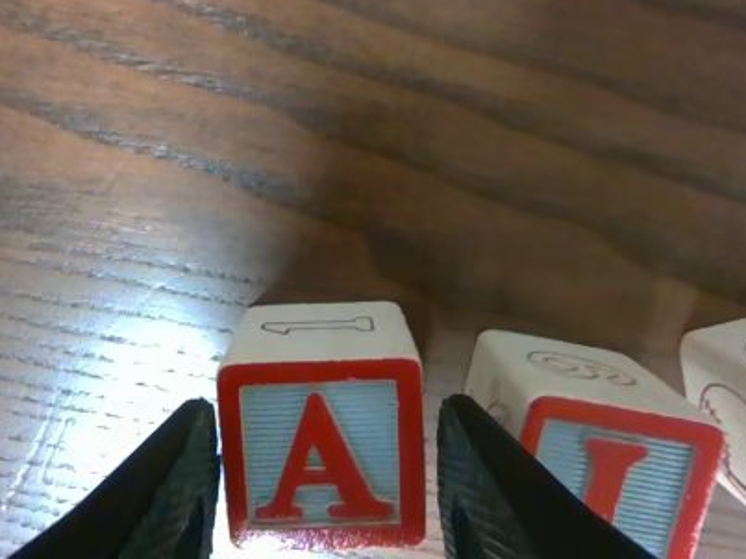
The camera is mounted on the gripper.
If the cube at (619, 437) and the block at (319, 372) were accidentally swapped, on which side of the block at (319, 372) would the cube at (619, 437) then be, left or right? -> left
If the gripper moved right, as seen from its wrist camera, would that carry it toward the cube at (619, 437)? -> yes
